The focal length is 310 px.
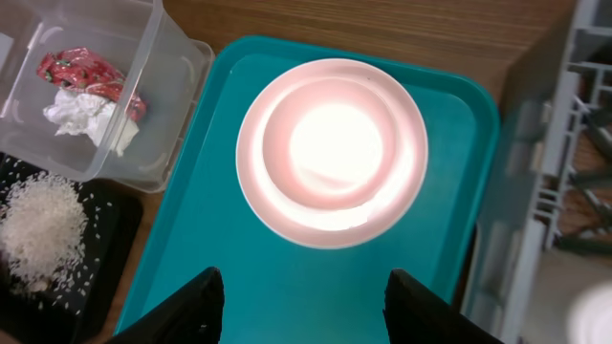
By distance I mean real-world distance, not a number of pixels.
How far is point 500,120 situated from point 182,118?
33.9 centimetres

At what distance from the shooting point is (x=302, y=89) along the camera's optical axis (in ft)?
1.094

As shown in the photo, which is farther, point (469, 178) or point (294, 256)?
point (294, 256)

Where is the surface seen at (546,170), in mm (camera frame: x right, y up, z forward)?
(149, 0, 188)

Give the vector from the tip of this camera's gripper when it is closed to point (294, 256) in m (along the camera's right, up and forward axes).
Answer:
(-0.009, -0.053, 0.221)

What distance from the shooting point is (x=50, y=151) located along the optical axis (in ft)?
1.120

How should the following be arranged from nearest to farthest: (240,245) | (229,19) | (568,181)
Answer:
1. (568,181)
2. (240,245)
3. (229,19)

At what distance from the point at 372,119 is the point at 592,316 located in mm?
214

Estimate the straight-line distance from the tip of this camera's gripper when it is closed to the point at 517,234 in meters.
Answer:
0.172

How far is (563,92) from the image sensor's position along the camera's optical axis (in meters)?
0.192

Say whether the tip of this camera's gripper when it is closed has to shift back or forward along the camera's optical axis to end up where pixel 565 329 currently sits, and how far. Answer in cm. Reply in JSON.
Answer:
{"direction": "forward", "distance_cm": 7.2}

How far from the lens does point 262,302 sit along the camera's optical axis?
0.316 metres

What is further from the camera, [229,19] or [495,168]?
[229,19]

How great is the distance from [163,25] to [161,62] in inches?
1.54

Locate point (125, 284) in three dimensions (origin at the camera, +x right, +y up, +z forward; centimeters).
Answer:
(-20.7, -13.3, 35.8)

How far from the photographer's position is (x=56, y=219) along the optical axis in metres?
0.391

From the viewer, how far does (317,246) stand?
0.951 feet

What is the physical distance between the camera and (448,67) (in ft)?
1.024

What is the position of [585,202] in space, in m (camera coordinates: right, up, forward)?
(0.237, -0.027, 0.258)

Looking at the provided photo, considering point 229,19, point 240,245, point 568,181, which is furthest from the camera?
point 229,19

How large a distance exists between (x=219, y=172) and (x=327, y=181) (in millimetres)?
125

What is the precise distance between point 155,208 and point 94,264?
0.342 feet

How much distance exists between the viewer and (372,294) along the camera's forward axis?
29.2 centimetres

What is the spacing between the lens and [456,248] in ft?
0.896

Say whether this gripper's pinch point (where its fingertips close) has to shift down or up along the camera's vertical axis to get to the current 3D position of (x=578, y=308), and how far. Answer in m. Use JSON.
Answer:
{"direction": "down", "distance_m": 0.039}

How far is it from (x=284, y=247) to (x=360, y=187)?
9.9 cm
